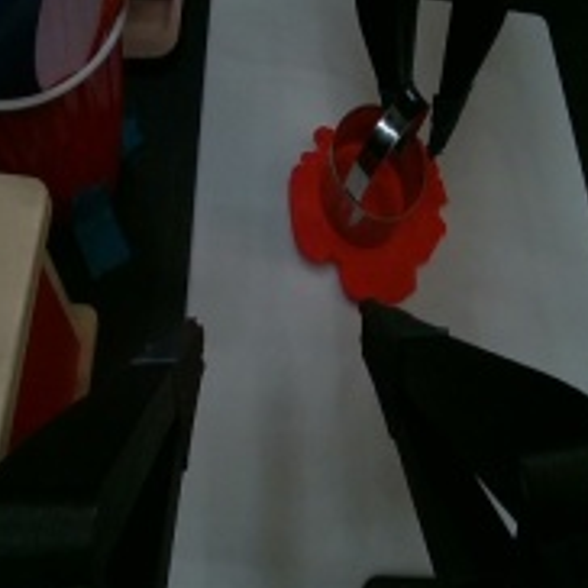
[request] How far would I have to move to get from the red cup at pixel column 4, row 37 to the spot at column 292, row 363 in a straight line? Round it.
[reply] 18 cm
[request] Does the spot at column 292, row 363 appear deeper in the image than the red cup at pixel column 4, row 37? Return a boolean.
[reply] true
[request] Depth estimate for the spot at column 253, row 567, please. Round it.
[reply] 25 cm
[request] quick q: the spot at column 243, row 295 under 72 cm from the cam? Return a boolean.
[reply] true
